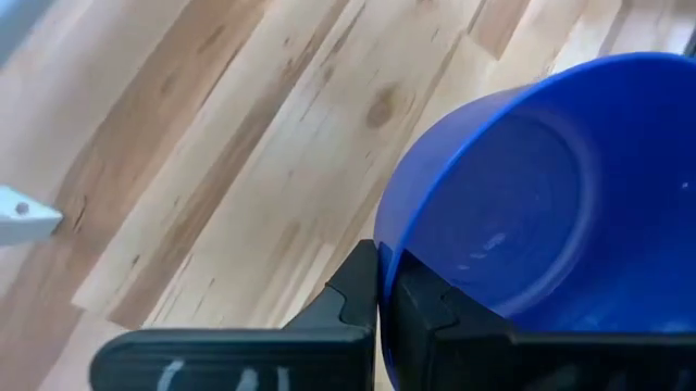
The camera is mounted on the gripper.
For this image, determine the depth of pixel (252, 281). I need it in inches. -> Approx. 9.9 inches
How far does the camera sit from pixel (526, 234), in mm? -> Approx. 142 millimeters
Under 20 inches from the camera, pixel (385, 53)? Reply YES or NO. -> YES
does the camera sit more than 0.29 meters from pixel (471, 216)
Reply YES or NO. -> NO
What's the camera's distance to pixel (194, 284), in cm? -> Approx. 24.0 centimeters
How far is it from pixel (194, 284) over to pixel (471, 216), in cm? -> Approx. 19.3 centimeters
